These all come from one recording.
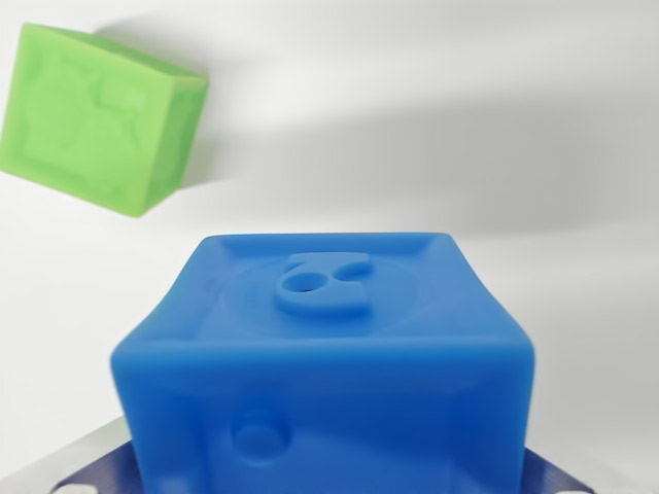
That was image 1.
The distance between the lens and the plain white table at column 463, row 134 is 237 mm.
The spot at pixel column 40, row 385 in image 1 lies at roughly 276 mm from the camera.
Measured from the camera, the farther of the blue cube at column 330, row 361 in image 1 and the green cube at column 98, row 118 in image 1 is the green cube.
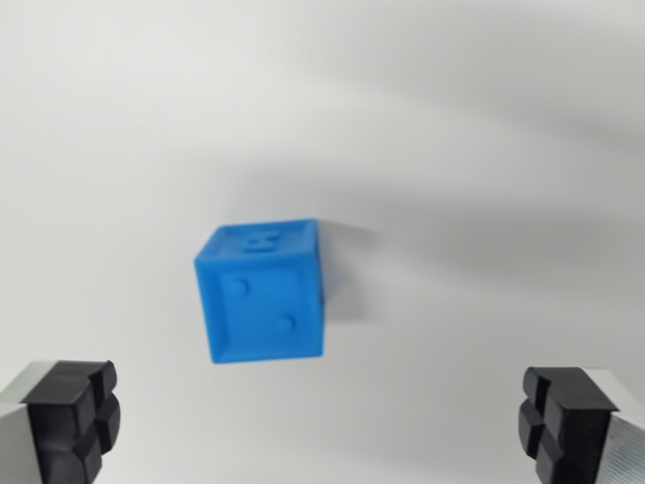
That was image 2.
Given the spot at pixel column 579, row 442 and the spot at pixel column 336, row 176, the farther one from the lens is the spot at pixel column 336, row 176.
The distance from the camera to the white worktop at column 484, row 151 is 262 mm.
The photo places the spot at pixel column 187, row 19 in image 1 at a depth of 223 mm.
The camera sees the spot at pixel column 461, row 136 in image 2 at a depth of 259 mm.
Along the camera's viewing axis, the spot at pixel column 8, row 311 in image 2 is 290 mm out.
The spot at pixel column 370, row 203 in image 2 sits 270 mm from the camera.
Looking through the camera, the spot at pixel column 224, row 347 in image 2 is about 240 mm away.
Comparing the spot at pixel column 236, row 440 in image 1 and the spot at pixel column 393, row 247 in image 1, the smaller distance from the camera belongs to the spot at pixel column 236, row 440 in image 1.
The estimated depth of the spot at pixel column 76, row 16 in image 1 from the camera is 223 mm.
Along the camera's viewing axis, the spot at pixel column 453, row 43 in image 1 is 226 mm out.
